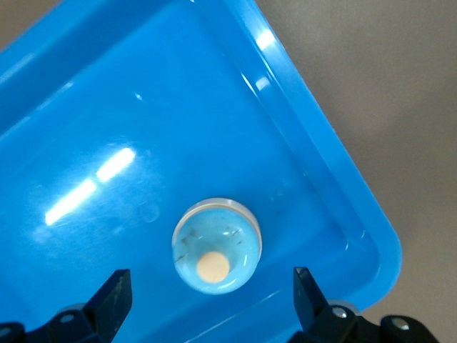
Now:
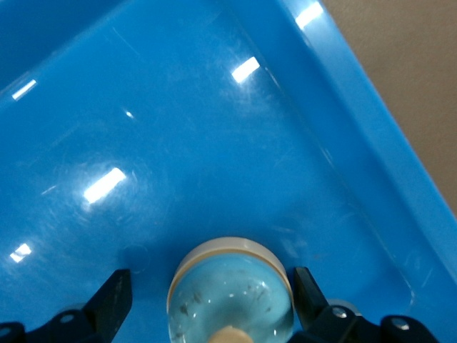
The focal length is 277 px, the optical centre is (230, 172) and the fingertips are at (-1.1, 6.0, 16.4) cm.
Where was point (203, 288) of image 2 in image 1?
[197, 228]
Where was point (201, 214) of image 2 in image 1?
[197, 181]
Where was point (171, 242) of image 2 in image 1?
[175, 200]
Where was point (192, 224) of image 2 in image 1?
[191, 188]
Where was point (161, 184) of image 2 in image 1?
[167, 158]
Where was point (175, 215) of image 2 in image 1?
[177, 181]
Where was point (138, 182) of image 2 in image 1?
[151, 157]
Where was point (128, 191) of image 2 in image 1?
[144, 163]
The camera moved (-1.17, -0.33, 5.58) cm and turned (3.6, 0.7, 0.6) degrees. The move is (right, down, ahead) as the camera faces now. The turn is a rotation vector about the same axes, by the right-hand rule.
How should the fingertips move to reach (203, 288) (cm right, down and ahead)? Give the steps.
In image 1: (197, 228)
Lens distortion: small
With the camera's turn undone = (197, 228) rotated by (-3.6, -0.7, -0.6) degrees = (194, 247)
Shift in y = 247 - 288 = -41 px
Pixels from centre = 247 - 172 = 75 px
Depth = (focal length * move down - pixels from centre * move ahead) / shift = (277 * (-0.33) - 75 * 5.58) / (-41) = (-91.41 - 418.5) / (-41) = -509.91 / (-41) = 12.4 cm
Right of the camera = (x - centre x) * depth / focal length = (203 - 230) * 12.4 / 277 = -1.2 cm
Down from the camera = (y - centre y) * depth / focal length = (288 - 172) * 12.4 / 277 = 5.2 cm
From the fingertips = (right, down, depth) - fingertips = (-1.2, 5.2, 12.4) - (-1.1, 6.0, 16.4) = (-0.1, -0.8, -4.0) cm
Would the fingertips close on that exact spot? maybe
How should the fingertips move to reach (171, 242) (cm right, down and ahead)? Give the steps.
In image 1: (175, 200)
Lens distortion: small
With the camera's turn undone = (175, 200) rotated by (-3.6, -0.7, -0.6) degrees = (171, 218)
Shift in y = 218 - 242 = -24 px
Pixels from centre = 218 - 172 = 46 px
Depth = (focal length * move down - pixels from centre * move ahead) / shift = (277 * (-0.33) - 46 * 5.58) / (-24) = (-91.41 - 256.68) / (-24) = -348.09 / (-24) = 14.5 cm
Right of the camera = (x - centre x) * depth / focal length = (171 - 230) * 14.5 / 277 = -3.1 cm
Down from the camera = (y - centre y) * depth / focal length = (242 - 172) * 14.5 / 277 = 3.7 cm
From the fingertips = (right, down, depth) - fingertips = (-3.1, 3.7, 14.5) - (-1.1, 6.0, 16.4) = (-2.0, -2.3, -1.9) cm
Would the fingertips close on that exact spot? no
